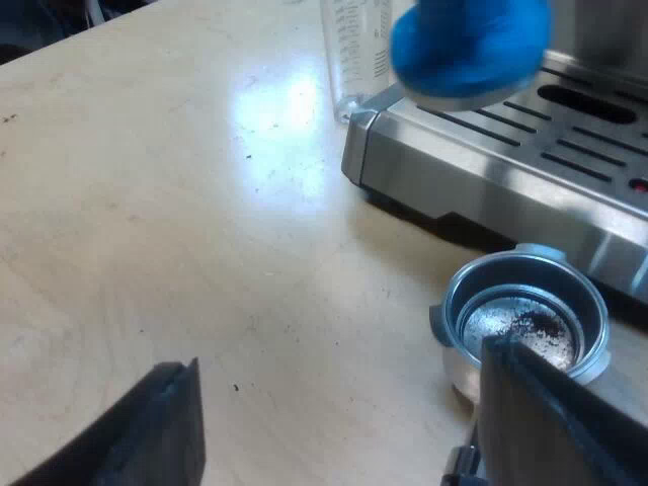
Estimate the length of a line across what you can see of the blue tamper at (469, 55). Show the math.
Physical span ≈ 4.7 cm
Edge pixels: (390, 55), (543, 55)
Span in the image = 543 − 390 = 153 px
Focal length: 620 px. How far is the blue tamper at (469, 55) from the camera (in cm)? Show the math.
Depth = focal length × physical span / span in the image = 620 × 4.7 / 153 = 19.0 cm
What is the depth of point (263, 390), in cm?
29.1
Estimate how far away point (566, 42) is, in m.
0.381
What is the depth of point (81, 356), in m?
0.314
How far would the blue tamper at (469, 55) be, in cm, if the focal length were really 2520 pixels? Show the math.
Depth = focal length × physical span / span in the image = 2520 × 4.7 / 153 = 77.4 cm
